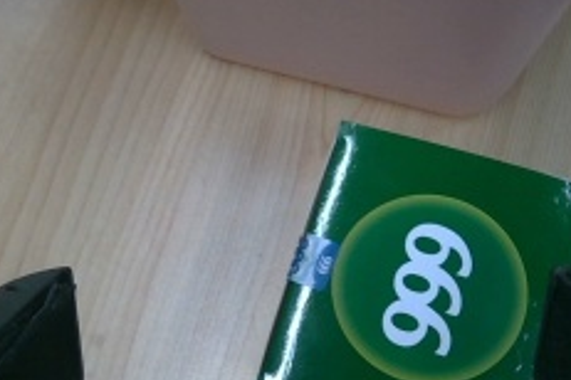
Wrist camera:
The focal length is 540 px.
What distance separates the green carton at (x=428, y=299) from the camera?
About 14.9cm.
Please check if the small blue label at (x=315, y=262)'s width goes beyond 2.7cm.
No.
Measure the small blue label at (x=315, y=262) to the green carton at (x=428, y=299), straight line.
About 3.3cm.
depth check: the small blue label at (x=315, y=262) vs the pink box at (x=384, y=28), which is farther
The pink box.
